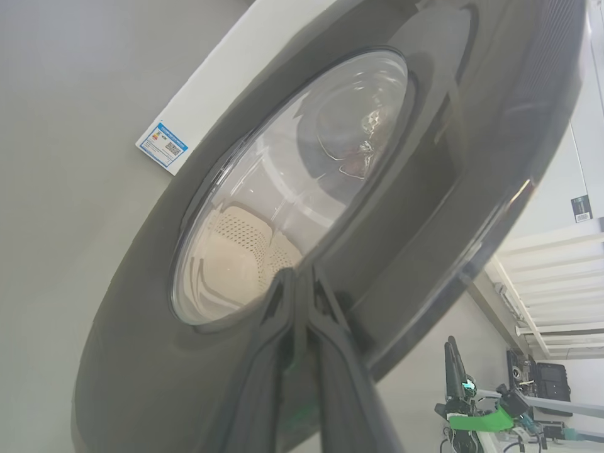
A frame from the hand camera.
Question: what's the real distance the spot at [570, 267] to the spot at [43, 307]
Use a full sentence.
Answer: distance from the spot at [570, 267] to the spot at [43, 307] is roughly 265.5 centimeters

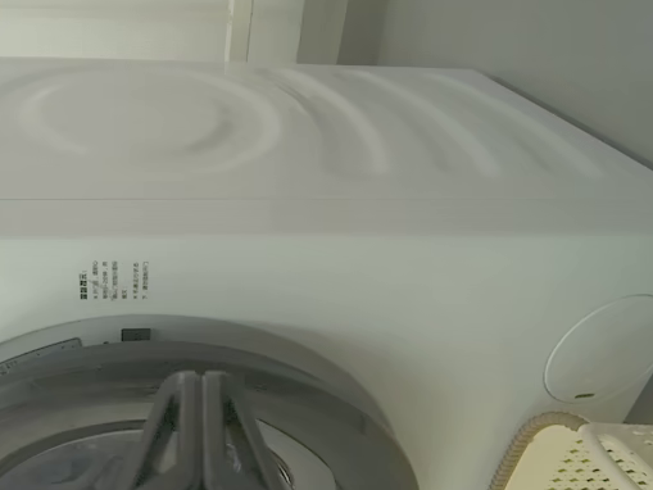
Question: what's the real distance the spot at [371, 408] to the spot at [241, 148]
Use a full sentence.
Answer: distance from the spot at [371, 408] to the spot at [241, 148] is roughly 23.8 centimeters

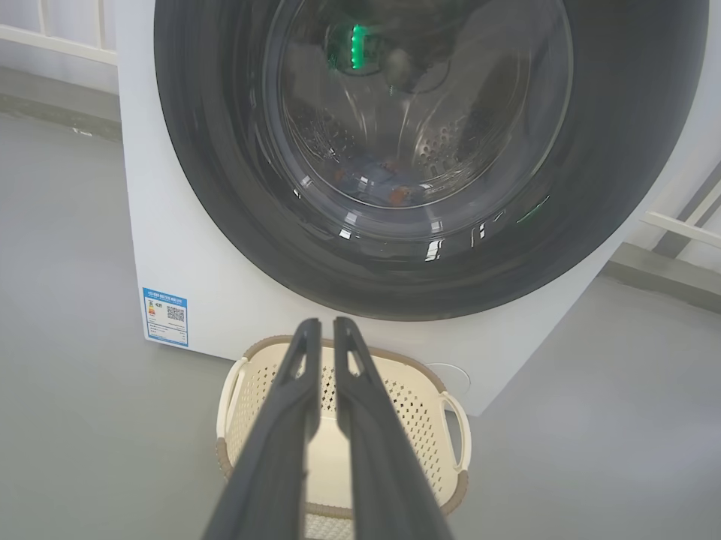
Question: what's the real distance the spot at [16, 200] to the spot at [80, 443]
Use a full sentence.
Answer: distance from the spot at [16, 200] to the spot at [80, 443] is roughly 68.3 centimeters

